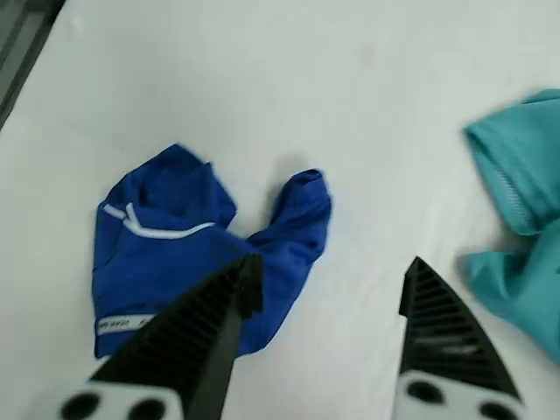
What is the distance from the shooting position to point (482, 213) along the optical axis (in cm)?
28.9

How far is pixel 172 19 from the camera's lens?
0.357 metres

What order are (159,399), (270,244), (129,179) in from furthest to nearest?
(129,179) → (270,244) → (159,399)

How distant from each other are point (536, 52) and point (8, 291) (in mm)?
476

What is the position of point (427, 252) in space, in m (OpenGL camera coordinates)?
(0.108, -0.031, -0.292)

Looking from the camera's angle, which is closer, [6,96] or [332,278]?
[332,278]

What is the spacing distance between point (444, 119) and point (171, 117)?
22.4 cm

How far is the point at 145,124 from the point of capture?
347mm

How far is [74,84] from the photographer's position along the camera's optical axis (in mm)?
366

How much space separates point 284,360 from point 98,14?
353 millimetres

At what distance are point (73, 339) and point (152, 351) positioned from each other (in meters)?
0.291

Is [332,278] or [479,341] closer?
[479,341]

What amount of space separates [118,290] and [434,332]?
0.807 ft

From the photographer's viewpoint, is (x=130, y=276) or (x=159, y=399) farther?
(x=130, y=276)

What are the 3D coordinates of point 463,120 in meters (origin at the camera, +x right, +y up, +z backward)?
(0.139, 0.069, -0.301)

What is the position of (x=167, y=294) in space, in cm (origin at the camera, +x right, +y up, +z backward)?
(-7.9, -5.9, -27.9)

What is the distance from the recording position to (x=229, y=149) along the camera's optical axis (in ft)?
1.082

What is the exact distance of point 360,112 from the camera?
0.315 meters

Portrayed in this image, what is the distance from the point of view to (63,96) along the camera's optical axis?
0.366m

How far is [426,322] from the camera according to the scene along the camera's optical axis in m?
0.095

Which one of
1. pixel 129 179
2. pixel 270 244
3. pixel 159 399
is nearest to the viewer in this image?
pixel 159 399

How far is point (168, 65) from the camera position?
1.153 ft

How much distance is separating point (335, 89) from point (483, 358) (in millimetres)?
271
